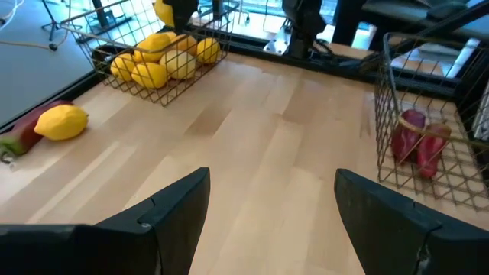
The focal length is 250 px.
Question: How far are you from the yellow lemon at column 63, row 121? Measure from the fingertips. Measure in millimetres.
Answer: ~393mm

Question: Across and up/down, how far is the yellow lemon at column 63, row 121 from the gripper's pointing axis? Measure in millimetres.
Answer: 289mm left, 45mm down

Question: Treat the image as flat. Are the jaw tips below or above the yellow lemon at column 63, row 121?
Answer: below

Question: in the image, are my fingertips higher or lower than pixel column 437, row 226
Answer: higher

